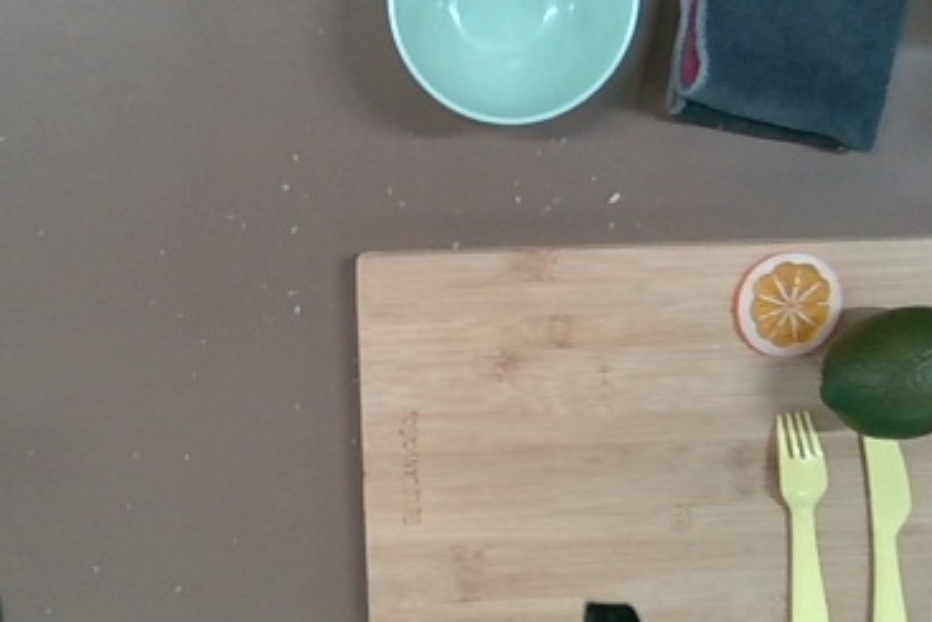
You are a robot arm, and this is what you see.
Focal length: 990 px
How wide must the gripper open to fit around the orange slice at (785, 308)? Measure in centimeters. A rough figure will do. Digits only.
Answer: 6
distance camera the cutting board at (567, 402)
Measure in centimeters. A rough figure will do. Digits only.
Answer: 54
